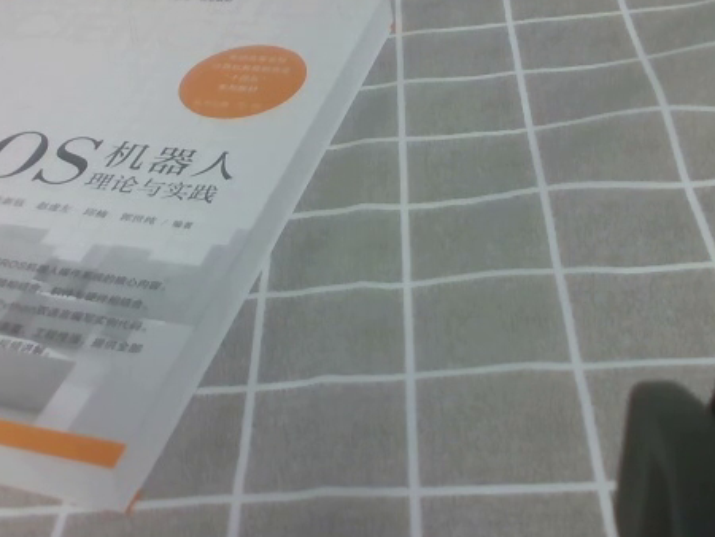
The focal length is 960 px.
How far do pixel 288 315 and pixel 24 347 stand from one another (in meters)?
0.075

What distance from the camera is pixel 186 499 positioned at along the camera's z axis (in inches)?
9.60

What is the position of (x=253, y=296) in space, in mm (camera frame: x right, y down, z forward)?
(-32, 9, 295)

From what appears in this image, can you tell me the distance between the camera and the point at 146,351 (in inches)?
10.11

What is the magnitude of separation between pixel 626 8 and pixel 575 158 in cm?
9.5

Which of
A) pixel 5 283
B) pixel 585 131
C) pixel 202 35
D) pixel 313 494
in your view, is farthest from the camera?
pixel 202 35

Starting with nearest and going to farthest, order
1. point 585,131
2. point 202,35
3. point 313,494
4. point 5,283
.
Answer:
point 313,494 → point 5,283 → point 585,131 → point 202,35

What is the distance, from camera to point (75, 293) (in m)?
0.275

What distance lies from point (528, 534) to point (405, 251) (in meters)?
0.104

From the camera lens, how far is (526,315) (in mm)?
274

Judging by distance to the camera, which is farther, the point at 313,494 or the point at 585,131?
the point at 585,131

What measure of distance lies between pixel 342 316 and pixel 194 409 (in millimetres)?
51

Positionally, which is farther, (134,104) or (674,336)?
(134,104)

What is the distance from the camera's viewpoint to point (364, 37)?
1.219 ft

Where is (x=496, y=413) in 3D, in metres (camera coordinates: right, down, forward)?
(0.036, 0.038, 0.251)

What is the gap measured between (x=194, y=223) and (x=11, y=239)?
5.8 cm

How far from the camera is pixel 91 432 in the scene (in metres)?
0.239

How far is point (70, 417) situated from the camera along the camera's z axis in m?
0.243

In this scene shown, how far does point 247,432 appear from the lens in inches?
10.13

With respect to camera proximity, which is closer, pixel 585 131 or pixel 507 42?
pixel 585 131

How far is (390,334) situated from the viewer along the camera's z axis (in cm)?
27.7

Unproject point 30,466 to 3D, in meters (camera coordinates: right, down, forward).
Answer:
(-0.082, 0.050, 0.240)

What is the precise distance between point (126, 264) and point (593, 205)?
0.145m
